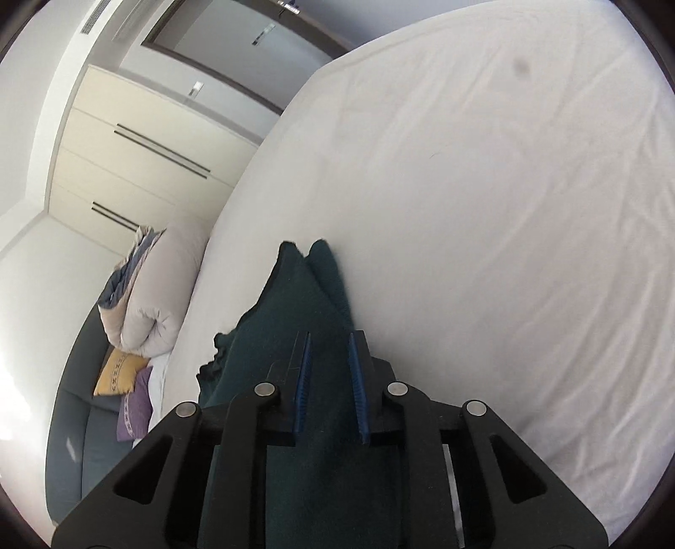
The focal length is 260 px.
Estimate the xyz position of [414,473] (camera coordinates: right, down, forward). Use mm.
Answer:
(20, 45, 45)

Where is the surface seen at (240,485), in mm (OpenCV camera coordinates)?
(-19, 46, 42)

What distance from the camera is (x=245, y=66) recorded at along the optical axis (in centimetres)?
213.0

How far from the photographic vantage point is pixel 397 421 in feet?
0.223

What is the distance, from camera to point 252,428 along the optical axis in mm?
60

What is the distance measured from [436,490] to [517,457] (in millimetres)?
27

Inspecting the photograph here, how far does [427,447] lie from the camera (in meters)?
0.053

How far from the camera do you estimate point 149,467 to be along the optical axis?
0.043 meters

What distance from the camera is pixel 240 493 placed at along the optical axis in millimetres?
39

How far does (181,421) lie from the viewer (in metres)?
0.059

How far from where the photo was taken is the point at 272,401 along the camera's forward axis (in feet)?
0.241

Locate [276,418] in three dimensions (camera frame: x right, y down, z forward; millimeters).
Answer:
(-15, 42, 70)

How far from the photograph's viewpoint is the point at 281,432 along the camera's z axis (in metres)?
0.065
